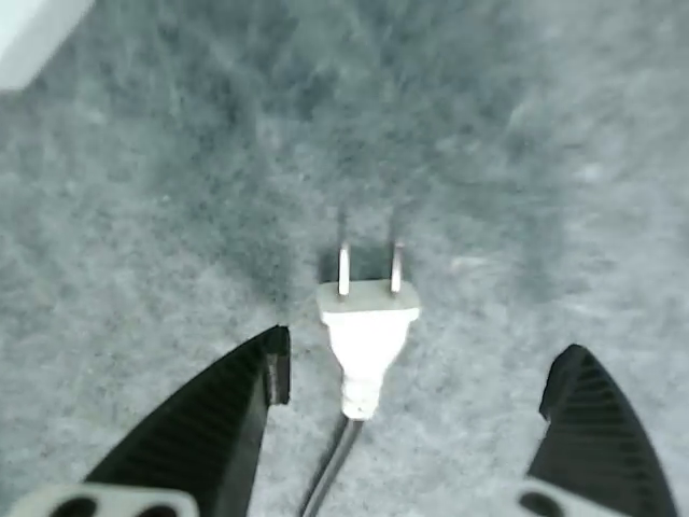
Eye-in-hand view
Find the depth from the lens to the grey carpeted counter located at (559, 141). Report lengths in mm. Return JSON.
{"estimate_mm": 121}
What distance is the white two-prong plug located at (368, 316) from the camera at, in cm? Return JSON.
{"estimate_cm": 12.1}
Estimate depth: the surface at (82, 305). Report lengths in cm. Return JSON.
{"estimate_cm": 13.0}
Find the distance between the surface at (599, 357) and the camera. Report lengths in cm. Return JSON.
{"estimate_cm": 14.7}
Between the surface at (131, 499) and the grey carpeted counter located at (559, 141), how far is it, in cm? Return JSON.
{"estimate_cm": 11.7}
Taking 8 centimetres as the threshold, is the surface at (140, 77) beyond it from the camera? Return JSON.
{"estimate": true}
